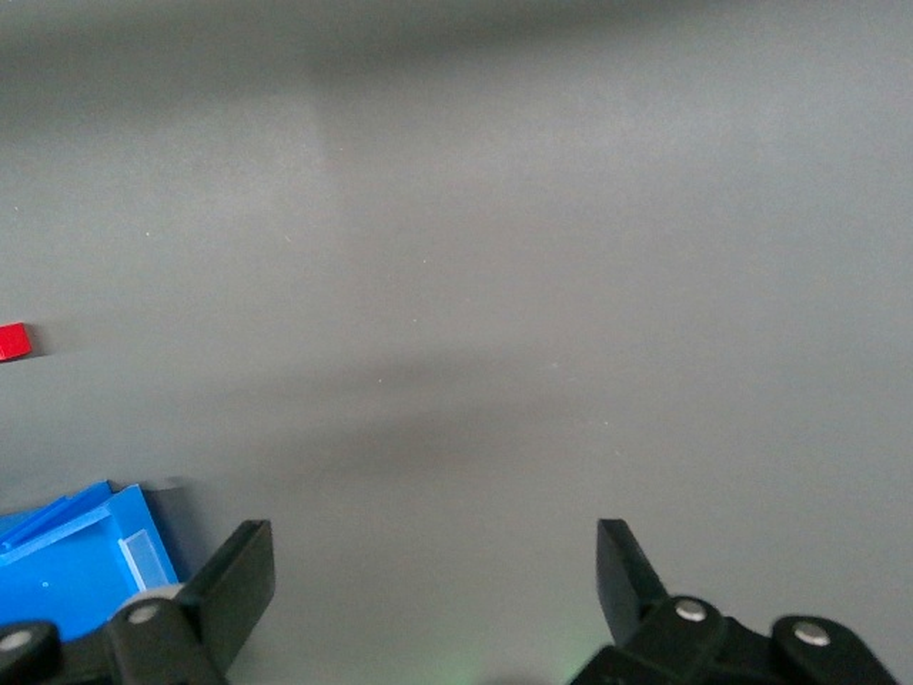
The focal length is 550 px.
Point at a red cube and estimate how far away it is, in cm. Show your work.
Pixel: (12, 341)
Endpoints: (16, 323), (16, 358)
Span in the image = 358 - 323 = 35 px
Actual span ≈ 4.1 cm
Distance = focal length × actual span / span in the image = 550 × 4.1 / 35 = 64.4 cm
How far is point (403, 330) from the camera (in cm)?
59.2
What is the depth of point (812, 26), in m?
0.49
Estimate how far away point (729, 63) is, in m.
0.50
